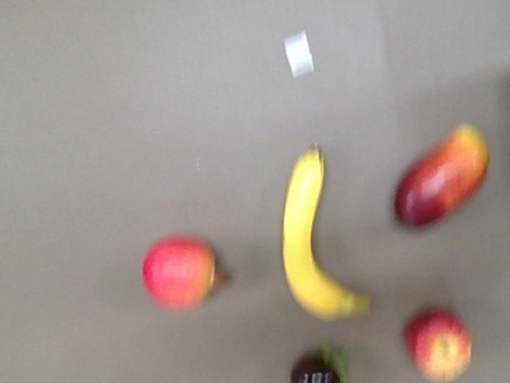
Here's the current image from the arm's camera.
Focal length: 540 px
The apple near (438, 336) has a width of 6.4 centimetres.
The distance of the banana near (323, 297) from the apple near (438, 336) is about 12.7 centimetres.
